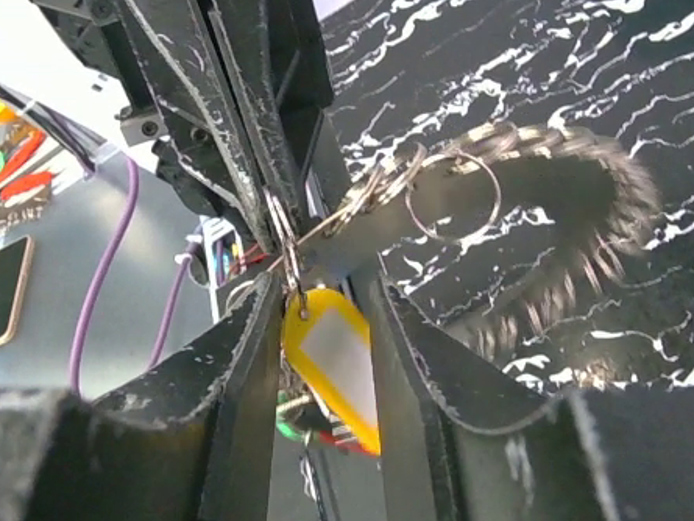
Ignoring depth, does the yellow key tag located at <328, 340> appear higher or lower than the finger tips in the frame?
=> lower
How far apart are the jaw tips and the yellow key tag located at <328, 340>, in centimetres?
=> 1.4 centimetres
